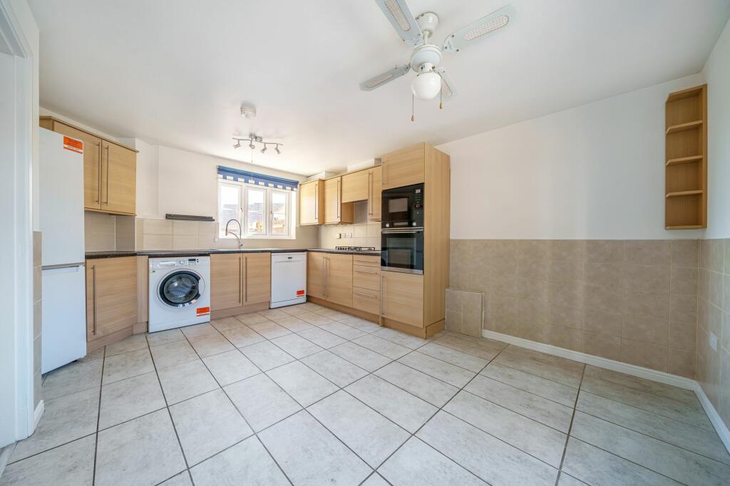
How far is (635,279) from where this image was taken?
2.18 meters

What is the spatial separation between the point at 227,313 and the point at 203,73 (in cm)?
286

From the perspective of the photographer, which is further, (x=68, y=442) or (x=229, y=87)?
(x=229, y=87)

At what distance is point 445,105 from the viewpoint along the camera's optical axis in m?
2.49

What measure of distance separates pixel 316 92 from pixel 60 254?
243cm

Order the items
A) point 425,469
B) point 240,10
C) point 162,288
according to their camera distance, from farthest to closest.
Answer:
point 162,288
point 240,10
point 425,469

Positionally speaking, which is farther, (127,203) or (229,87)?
(127,203)

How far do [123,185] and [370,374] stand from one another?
3.49m

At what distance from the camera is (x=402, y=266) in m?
3.09

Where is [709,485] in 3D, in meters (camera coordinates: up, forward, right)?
(-1.11, 1.18, 1.57)

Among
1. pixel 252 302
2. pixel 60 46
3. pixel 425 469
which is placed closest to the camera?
pixel 425 469

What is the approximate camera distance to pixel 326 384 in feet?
6.34

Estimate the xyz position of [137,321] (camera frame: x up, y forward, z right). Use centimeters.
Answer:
(-88, 290, -256)

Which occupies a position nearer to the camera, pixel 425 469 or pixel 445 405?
pixel 425 469

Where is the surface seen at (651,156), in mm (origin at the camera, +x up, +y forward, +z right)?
(712, 2123, 2359)

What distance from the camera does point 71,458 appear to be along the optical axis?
1.25 metres

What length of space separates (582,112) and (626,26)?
965 mm

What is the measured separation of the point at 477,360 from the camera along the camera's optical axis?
2387 millimetres

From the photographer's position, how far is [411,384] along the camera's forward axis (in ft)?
6.43

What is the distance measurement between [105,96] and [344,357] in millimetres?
3281

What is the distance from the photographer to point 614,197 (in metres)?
2.27

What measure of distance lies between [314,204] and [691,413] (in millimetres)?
4686

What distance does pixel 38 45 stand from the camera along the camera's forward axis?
1545 mm
